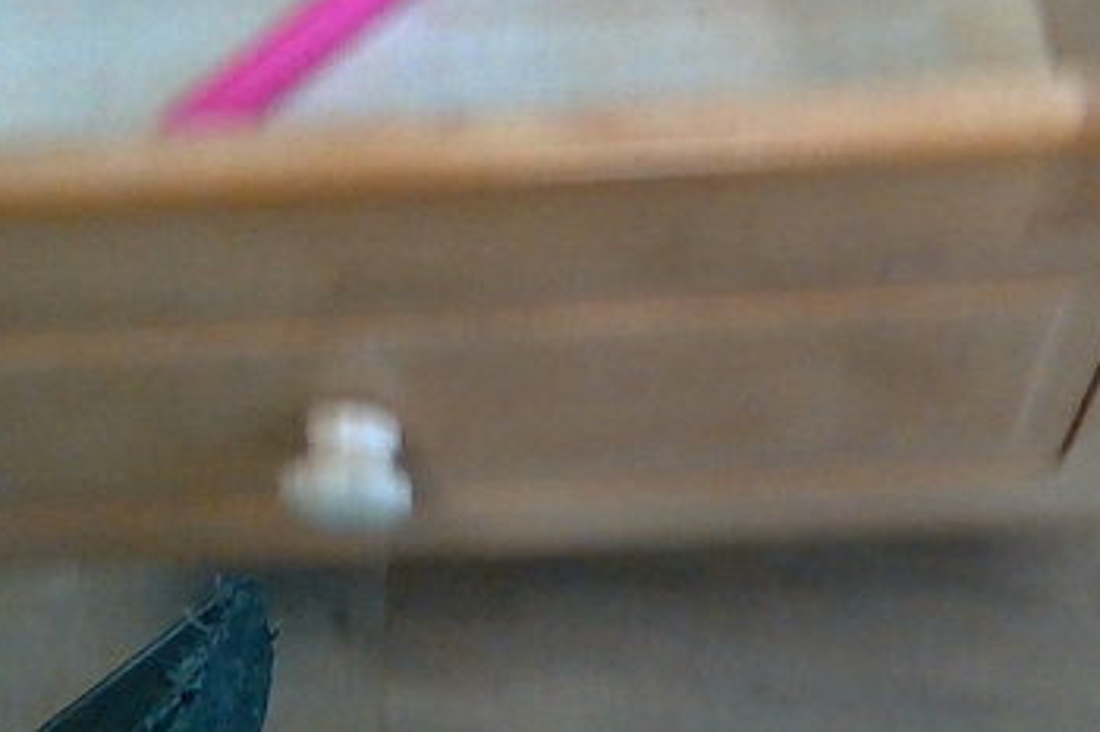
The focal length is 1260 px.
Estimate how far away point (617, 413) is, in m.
0.25
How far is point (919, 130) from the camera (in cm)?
18.9
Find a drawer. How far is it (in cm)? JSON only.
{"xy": [1007, 215], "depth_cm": 20.3}
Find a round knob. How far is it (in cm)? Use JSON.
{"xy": [350, 488], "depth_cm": 23.9}
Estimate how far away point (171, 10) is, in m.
0.39
